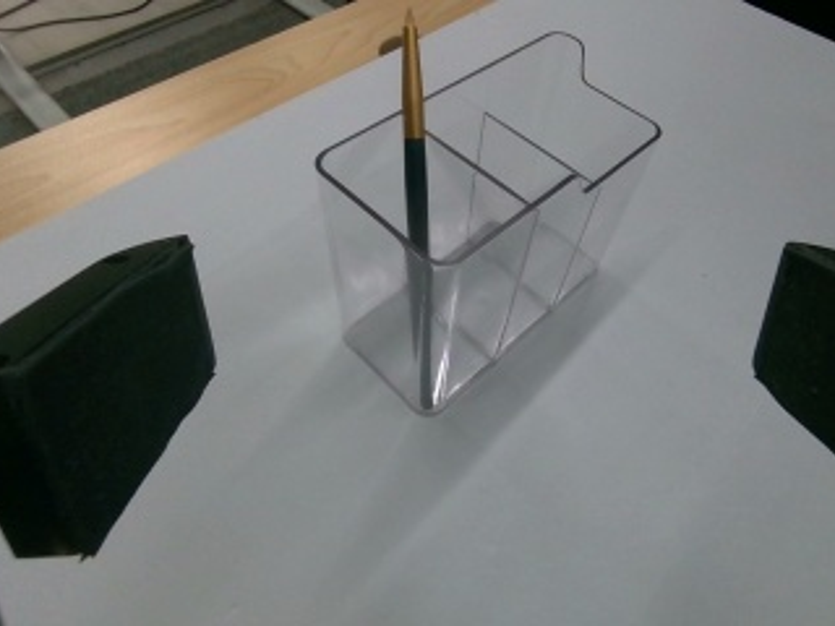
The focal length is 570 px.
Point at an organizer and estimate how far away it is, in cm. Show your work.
Location: (538, 149)
Edges: (341, 315), (603, 95)
Apparent span = √((603 - 341)² + (315 - 95)²) = 342 px
Physical span ≈ 14.4 cm
Distance from the camera = focal length · physical span / apparent span = 570 · 14.4 / 342 = 24.0 cm
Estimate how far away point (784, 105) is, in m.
0.392
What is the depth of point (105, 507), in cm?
6.6
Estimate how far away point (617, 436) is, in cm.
24.0
